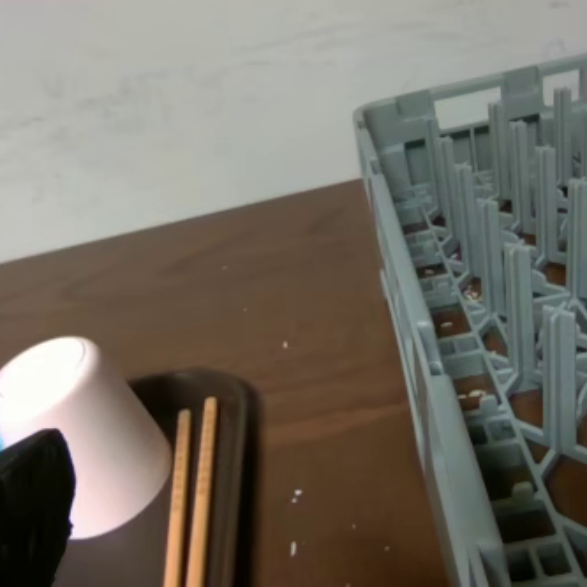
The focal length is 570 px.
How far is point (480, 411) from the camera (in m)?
0.293
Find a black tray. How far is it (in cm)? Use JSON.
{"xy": [120, 557], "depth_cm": 27.7}
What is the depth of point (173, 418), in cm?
35.0
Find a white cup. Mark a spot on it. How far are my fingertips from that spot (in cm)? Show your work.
Where the fingertips would meet: pixel (335, 477), depth ≈ 9.5 cm
White cup: pixel (57, 390), depth ≈ 26.7 cm
Forward = object depth − fingertip depth = 26.7 − 9.5 = 17.2 cm
Right of the fingertips ≈ -13.1 cm
Down from the fingertips ≈ 2.3 cm
Straight-line distance = √(forward² + right² + down²) = √(17.2² + (-13.1)² + 2.3²) = 21.7 cm
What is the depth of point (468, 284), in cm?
39.7
